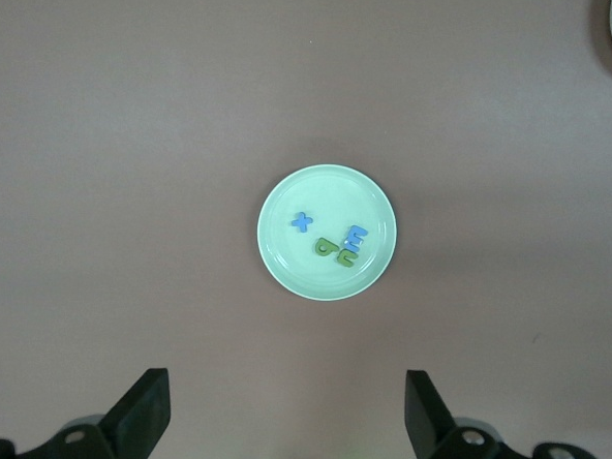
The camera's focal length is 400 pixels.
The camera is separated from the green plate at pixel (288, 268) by 60.7 cm.
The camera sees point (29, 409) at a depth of 66.4 cm.
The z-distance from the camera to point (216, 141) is 58.0 cm.
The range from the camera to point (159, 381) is 14.1 cm.
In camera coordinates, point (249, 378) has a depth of 64.9 cm.
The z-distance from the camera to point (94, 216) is 60.2 cm.
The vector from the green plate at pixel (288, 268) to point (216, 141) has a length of 21.3 cm.
